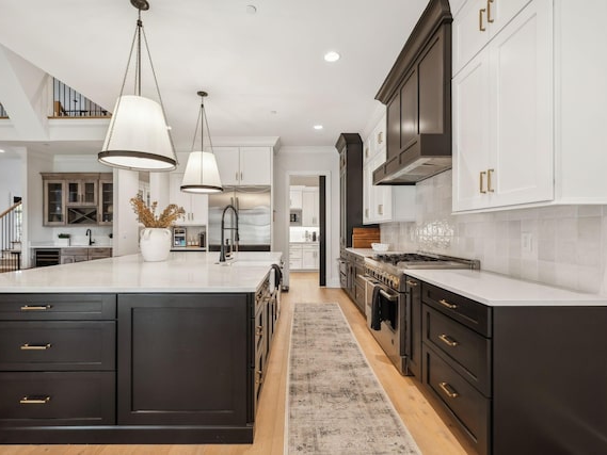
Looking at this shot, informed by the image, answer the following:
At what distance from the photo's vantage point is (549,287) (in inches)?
71.0

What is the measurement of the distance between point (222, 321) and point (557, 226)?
1.89 m

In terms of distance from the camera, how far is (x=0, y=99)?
473 centimetres

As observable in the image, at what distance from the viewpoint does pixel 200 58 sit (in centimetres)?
306

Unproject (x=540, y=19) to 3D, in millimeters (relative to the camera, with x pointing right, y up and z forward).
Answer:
(1076, 945, 1518)

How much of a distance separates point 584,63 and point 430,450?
6.52 feet

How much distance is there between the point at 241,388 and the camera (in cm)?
172

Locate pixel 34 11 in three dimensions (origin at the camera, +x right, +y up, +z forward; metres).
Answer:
(-2.01, 1.61, 2.42)

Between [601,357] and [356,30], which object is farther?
[356,30]

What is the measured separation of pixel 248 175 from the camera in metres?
5.78

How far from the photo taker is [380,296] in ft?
9.63

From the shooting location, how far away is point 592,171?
4.78ft

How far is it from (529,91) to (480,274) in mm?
1232

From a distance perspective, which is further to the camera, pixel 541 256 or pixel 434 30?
pixel 434 30

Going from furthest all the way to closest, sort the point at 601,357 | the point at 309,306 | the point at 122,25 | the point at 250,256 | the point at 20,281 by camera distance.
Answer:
1. the point at 309,306
2. the point at 250,256
3. the point at 122,25
4. the point at 20,281
5. the point at 601,357

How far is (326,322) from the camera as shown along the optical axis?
13.4ft

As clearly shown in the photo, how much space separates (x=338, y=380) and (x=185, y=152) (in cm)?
499

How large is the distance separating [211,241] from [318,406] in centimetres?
405

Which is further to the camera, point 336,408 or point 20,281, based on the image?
point 336,408

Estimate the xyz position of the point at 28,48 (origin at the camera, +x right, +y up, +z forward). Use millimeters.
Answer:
(-2470, 1606, 2906)

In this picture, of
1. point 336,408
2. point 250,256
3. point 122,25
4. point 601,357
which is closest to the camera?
point 601,357

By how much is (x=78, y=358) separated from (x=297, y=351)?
6.17 ft

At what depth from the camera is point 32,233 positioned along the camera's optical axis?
599cm
